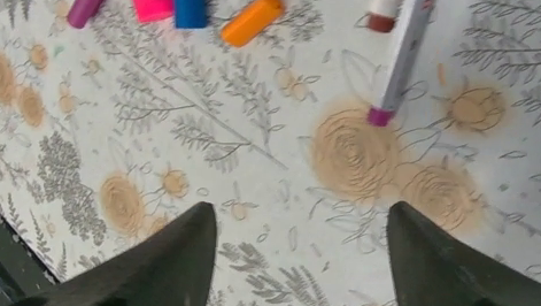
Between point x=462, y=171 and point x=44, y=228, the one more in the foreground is point x=462, y=171.
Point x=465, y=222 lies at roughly 19 cm from the camera.
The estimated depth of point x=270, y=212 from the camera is 25 cm.
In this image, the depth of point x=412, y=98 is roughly 20 cm.
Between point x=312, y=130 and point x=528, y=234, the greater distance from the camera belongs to point x=312, y=130.
